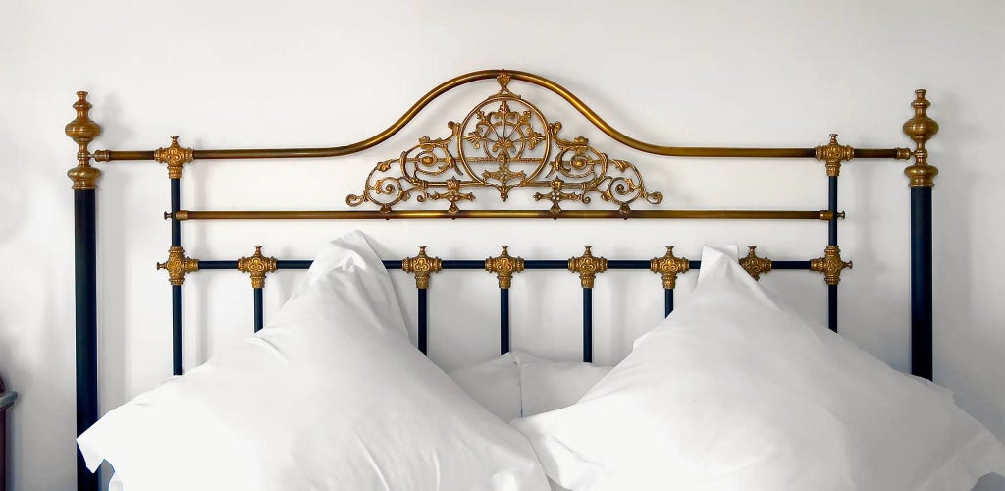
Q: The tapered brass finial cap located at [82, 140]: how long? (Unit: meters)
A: Approx. 0.18 meters.
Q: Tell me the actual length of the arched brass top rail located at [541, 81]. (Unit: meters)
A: Approx. 1.52 meters.
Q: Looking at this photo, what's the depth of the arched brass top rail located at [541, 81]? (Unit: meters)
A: Approx. 1.55 meters.
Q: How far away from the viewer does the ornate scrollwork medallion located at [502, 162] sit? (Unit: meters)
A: Approx. 1.54 meters.
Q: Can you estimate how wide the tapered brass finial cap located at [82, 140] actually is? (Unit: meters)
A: Approx. 0.06 meters.
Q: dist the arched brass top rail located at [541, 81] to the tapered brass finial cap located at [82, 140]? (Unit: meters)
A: Approx. 0.87 meters.
